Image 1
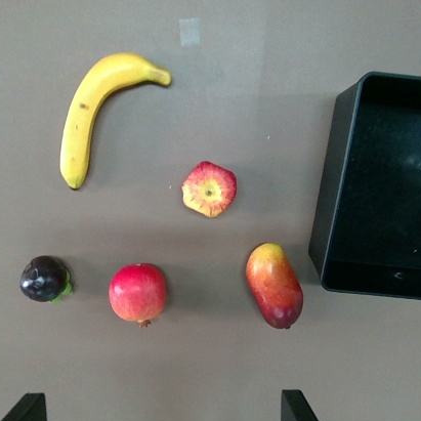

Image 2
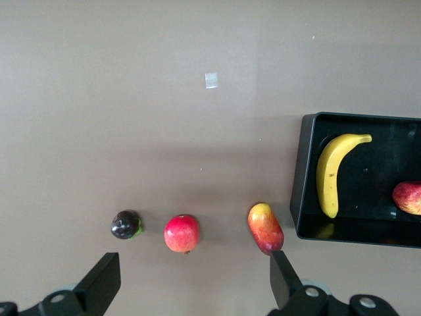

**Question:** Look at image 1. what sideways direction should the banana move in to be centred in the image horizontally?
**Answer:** Right.

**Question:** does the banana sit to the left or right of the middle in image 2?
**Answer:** Right.

